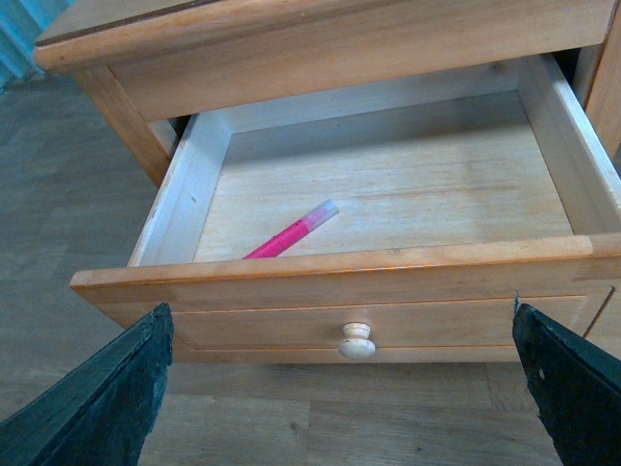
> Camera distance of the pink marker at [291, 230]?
around 394 mm
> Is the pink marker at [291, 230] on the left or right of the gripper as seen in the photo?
left
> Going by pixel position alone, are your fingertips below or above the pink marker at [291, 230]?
below
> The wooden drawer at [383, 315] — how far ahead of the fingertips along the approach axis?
around 127 mm
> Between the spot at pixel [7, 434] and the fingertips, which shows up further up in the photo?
the fingertips
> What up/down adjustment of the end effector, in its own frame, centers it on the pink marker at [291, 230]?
down: 136 mm
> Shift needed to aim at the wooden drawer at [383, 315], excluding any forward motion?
right: 46 mm, then down: 118 mm
